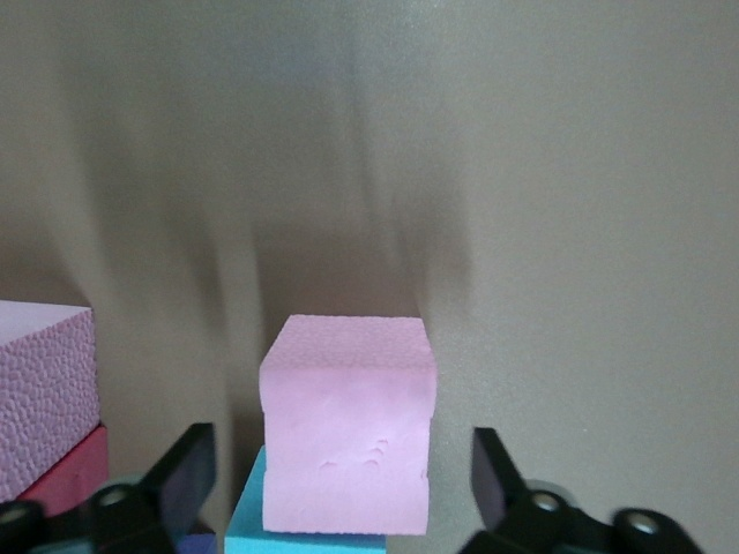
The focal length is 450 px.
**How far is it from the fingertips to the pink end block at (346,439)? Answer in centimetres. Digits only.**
2.3

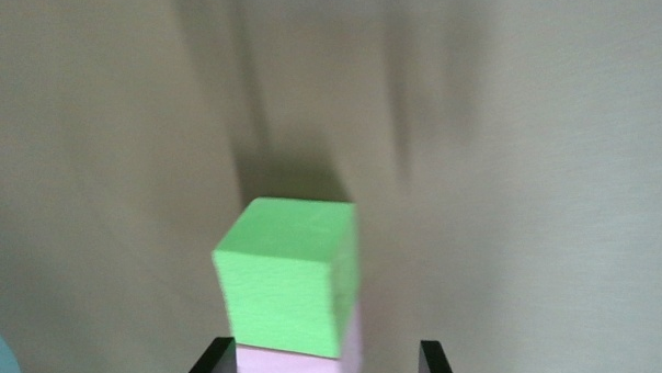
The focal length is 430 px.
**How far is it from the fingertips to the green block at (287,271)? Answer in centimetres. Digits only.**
5.2

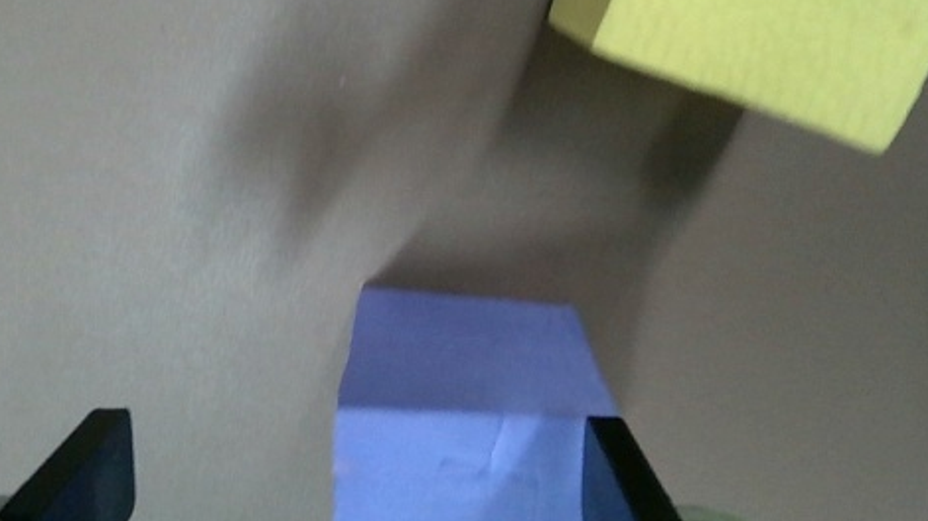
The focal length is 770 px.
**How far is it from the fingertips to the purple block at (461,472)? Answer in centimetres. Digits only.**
2.4

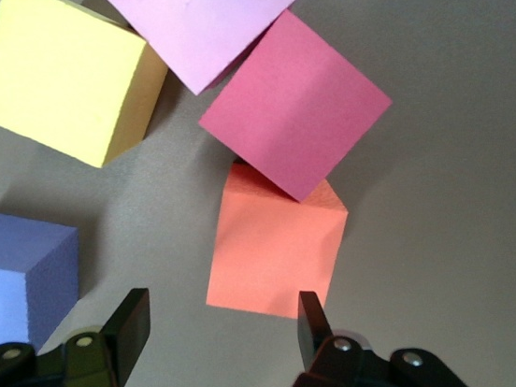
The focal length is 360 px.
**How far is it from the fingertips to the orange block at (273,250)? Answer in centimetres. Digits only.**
3.9

